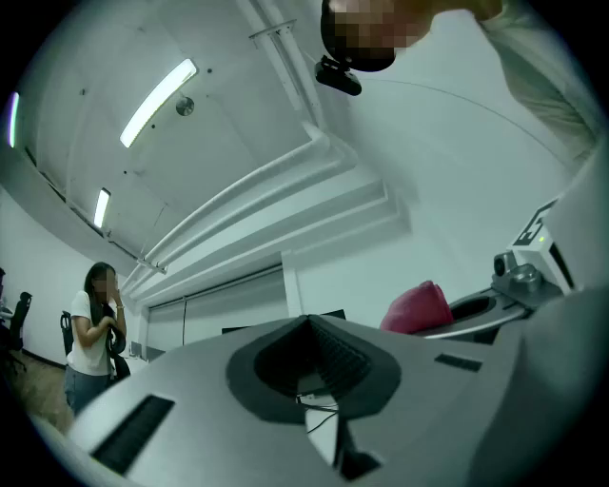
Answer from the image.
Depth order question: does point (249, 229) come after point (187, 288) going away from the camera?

No.

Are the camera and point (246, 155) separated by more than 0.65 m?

Yes.

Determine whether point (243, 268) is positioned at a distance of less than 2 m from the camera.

Yes.

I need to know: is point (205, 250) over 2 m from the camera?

No.

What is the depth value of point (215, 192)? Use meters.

Approx. 1.80 m.

